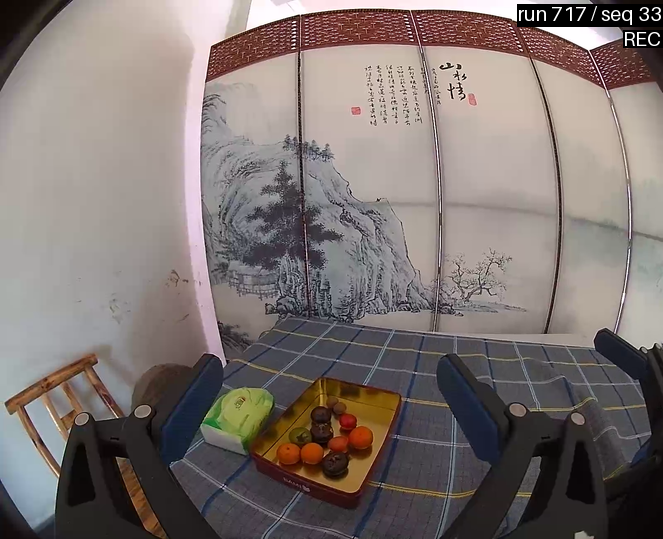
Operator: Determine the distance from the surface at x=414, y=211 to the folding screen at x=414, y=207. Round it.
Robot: approximately 1 cm
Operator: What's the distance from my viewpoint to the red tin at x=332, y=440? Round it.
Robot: approximately 35 cm
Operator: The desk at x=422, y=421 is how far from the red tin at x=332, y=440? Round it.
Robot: approximately 18 cm
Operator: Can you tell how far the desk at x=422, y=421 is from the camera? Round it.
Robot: approximately 40 cm
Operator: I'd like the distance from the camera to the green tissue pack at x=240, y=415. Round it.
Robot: approximately 36 cm
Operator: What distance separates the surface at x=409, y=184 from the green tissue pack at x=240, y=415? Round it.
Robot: approximately 82 cm
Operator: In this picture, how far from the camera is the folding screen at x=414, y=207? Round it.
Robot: approximately 82 cm
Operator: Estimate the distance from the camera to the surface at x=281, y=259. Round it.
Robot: approximately 98 cm
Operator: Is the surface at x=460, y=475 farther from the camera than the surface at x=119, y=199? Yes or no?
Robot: no
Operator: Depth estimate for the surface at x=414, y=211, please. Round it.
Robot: approximately 82 cm
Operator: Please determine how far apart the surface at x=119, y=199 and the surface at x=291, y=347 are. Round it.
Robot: approximately 83 cm
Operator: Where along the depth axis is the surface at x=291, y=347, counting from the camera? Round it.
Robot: approximately 72 cm
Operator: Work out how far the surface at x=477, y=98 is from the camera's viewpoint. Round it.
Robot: approximately 64 cm
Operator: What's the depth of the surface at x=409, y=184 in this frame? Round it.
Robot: approximately 80 cm
